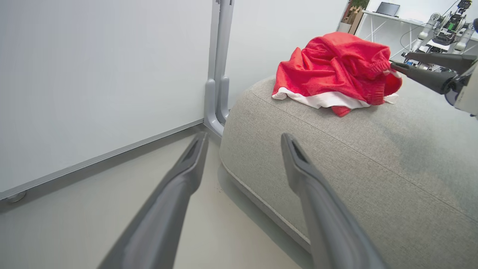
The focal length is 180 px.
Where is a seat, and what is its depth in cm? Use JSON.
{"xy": [373, 168], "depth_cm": 26.7}
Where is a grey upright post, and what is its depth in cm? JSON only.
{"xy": [218, 74], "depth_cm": 65.6}
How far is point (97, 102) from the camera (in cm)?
42.8
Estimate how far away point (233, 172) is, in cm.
47.1
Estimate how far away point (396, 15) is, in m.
2.564
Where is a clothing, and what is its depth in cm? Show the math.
Location: (332, 70)
Edges: (288, 60), (398, 90)
Apparent size = sqrt((398 - 288)^2 + (90 - 60)^2) = 114 px
Actual size ≈ 21.1 cm
Depth = focal length * actual size / apparent size = 180 * 21.1 / 114 = 33.3 cm
